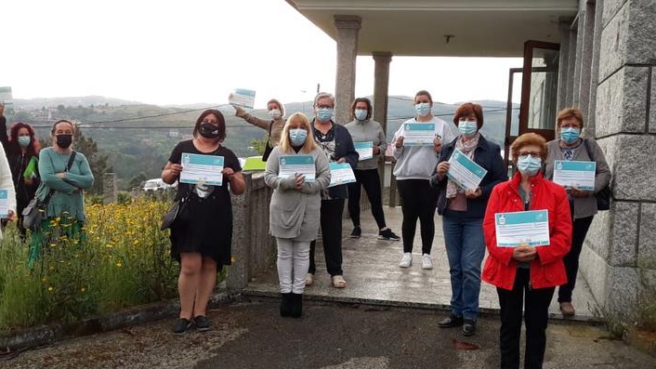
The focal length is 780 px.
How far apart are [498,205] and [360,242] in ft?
18.5

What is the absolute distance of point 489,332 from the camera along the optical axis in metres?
6.62

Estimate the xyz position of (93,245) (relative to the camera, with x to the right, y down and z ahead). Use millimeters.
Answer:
(-2195, 574, 7291)

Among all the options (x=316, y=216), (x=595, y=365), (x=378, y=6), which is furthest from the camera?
(x=378, y=6)

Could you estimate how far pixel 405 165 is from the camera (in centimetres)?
819

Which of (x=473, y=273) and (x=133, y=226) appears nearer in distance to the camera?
(x=473, y=273)

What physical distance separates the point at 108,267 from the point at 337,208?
2300 millimetres

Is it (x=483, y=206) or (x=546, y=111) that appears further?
(x=546, y=111)

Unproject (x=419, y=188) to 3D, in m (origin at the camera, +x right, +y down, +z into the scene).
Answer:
(0.94, 0.04, 8.10)

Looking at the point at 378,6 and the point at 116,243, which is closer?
the point at 116,243

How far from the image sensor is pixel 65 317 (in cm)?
642

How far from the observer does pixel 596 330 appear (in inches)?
265

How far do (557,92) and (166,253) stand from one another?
7.54m

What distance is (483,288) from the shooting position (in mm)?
7882

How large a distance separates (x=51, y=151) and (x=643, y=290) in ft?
18.3

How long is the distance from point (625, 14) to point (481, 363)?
3.28 metres

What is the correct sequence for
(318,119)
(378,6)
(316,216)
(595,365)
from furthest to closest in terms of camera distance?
(378,6) → (318,119) → (316,216) → (595,365)

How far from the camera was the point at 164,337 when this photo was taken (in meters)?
6.38

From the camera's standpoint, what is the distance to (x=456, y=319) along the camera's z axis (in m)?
6.69

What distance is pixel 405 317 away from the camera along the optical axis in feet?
23.0

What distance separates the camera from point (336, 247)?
7969mm

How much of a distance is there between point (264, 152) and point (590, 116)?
3.83 m

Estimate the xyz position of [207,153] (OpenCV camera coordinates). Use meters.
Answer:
(-0.99, -0.25, 6.45)
